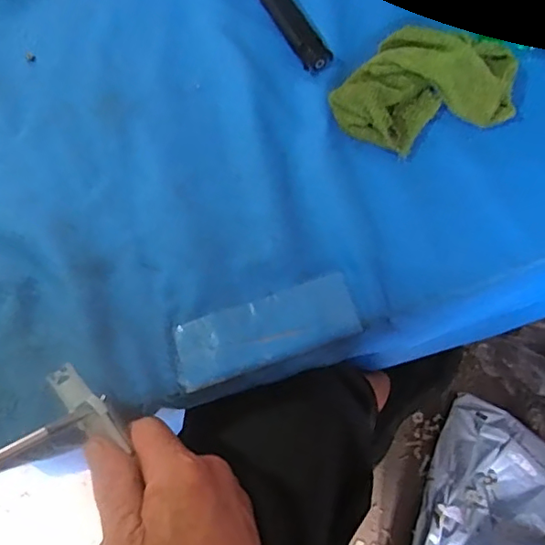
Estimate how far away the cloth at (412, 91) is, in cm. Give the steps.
Endpoints: (333, 116), (514, 55)
True span ≈ 13.3 cm
Apparent span = √((514 - 333)² + (116 - 55)²) = 191 px
Focal length ≈ 560 px
Distance = focal length × true span / apparent span = 560 × 13.3 / 191 = 39.0 cm
